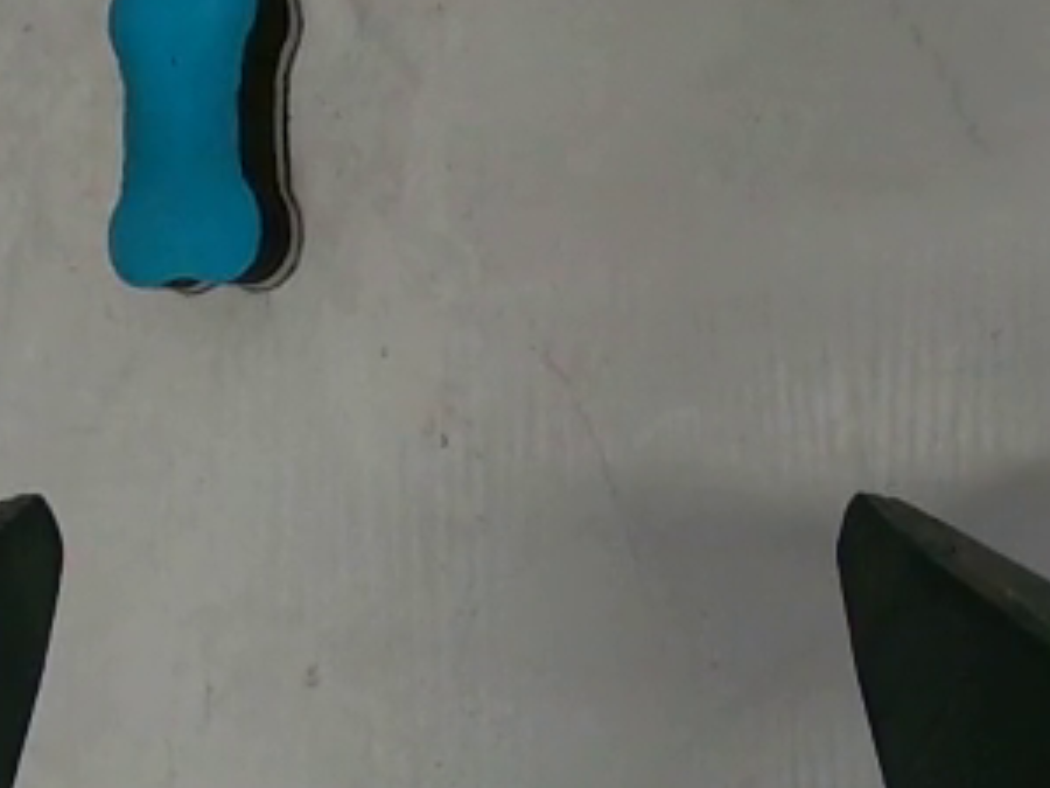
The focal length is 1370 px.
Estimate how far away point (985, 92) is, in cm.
24.9
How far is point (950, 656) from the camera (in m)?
0.119
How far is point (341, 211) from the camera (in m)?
0.301
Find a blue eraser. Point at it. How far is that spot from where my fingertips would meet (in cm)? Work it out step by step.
Where the fingertips would meet: at (443, 530), depth ≈ 14.9 cm
Blue eraser: at (208, 33), depth ≈ 29.4 cm
Ahead = object depth - fingertip depth = 29.4 - 14.9 = 14.5 cm
Right of the fingertips ≈ -5.2 cm
Down from the fingertips ≈ -9.0 cm
Distance = √(ahead² + right² + down²) = √(14.5² + (-5.2)² + (-9.0)²) = 17.8 cm
